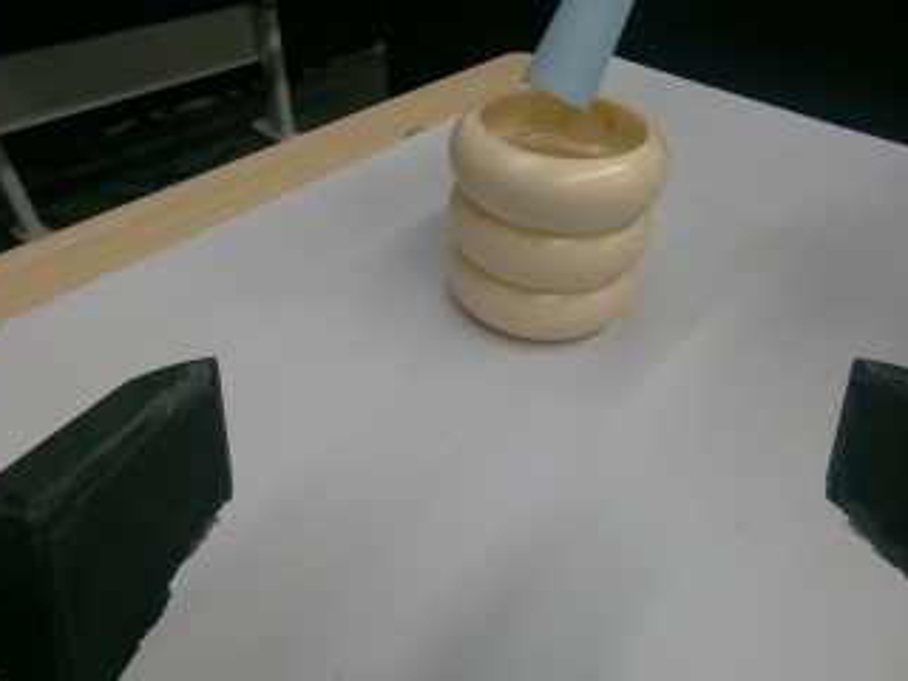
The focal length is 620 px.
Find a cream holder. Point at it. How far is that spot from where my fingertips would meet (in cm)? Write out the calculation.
Where the fingertips would meet: at (526, 381), depth ≈ 11.4 cm
Cream holder: at (560, 168), depth ≈ 25.7 cm
Ahead = object depth − fingertip depth = 25.7 − 11.4 = 14.3 cm
Right of the fingertips ≈ 2.6 cm
Down from the fingertips ≈ -7.9 cm
Straight-line distance = √(ahead² + right² + down²) = √(14.3² + 2.6² + (-7.9)²) = 16.5 cm
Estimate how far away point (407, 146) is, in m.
0.471
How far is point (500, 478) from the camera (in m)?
0.260
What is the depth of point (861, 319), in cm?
35.3
